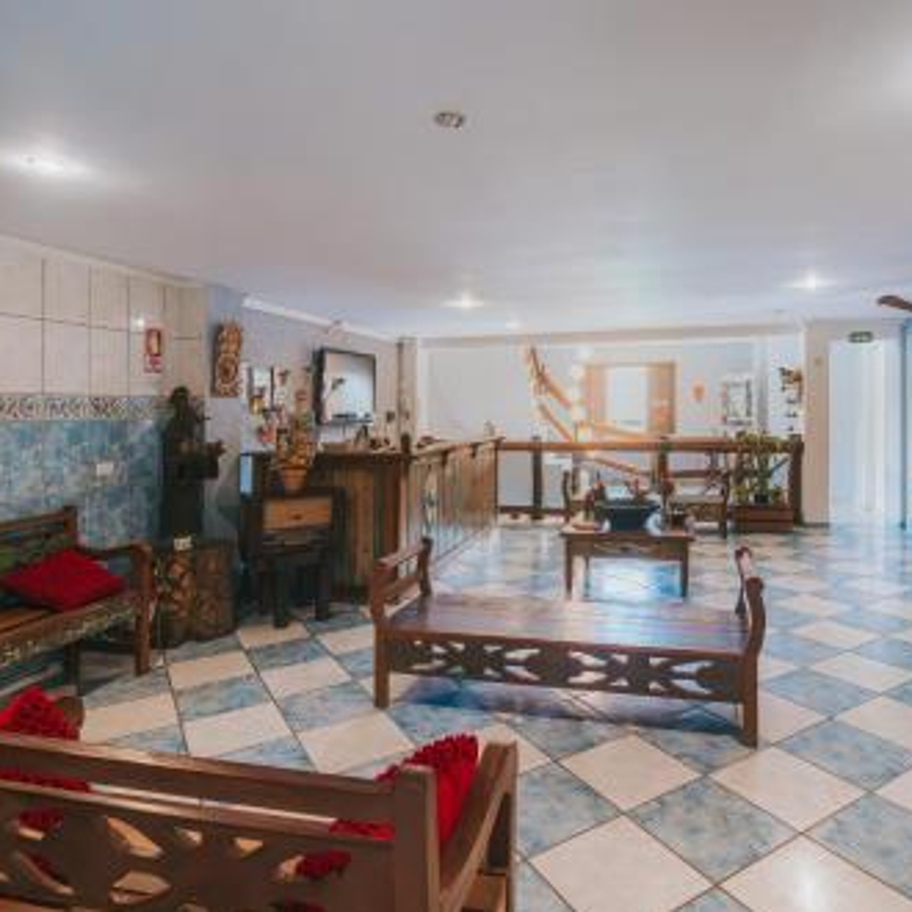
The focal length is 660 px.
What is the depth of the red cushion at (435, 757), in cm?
113.2
